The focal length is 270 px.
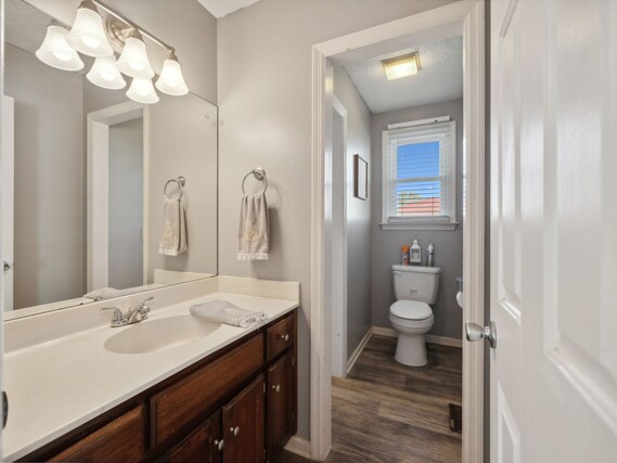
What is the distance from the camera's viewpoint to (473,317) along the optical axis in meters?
1.21

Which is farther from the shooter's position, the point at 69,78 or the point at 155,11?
the point at 155,11

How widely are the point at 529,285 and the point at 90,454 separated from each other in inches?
37.2

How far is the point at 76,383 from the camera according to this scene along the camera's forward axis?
2.19 feet

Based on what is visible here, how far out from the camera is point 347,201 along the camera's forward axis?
90.5 inches

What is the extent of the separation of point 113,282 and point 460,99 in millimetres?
3218

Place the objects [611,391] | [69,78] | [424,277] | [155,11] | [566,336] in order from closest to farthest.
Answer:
1. [611,391]
2. [566,336]
3. [69,78]
4. [155,11]
5. [424,277]

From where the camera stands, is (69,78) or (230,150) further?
(230,150)

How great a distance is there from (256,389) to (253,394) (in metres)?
0.03

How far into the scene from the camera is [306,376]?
4.88 ft

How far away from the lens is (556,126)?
371mm

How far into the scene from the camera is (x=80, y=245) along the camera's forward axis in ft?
3.47

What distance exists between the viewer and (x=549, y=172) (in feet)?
1.29

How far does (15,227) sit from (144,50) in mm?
915

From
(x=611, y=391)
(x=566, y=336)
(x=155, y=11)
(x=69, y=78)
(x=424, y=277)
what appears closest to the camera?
(x=611, y=391)

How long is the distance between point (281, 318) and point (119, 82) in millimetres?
1325

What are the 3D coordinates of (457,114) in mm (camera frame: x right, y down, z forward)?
(1475, -1172, 2803)

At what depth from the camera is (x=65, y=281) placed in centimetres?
101

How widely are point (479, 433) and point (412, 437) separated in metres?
0.54

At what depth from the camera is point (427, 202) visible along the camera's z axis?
2940mm

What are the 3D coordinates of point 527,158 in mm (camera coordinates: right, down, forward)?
(372, -124, 485)

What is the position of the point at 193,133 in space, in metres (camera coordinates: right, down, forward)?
(-0.69, -0.58, 1.58)

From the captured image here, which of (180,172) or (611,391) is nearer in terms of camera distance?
(611,391)
